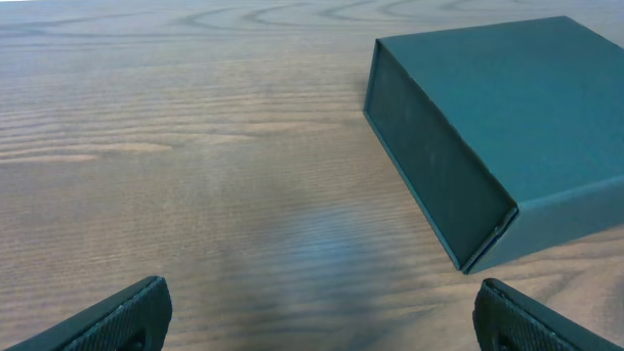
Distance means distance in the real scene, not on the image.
How far is pixel (178, 149) located from pixel (93, 271)?
11.9 centimetres.
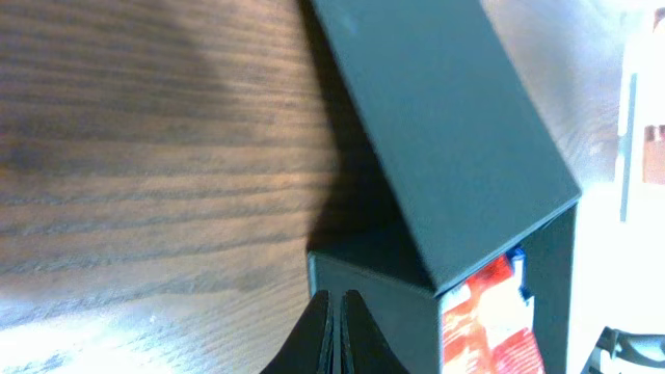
How far is pixel (231, 257) located from pixel (83, 157)?
7.0 centimetres.
